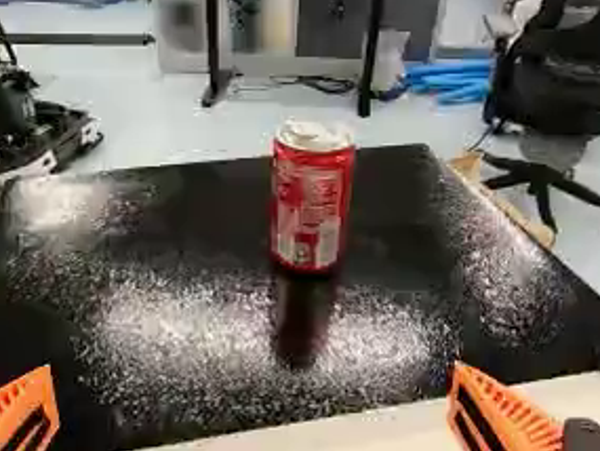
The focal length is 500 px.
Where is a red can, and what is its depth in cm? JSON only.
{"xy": [314, 154], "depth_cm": 33.6}
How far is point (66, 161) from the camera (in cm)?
221.9
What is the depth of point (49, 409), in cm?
18.4
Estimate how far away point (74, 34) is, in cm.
397.4
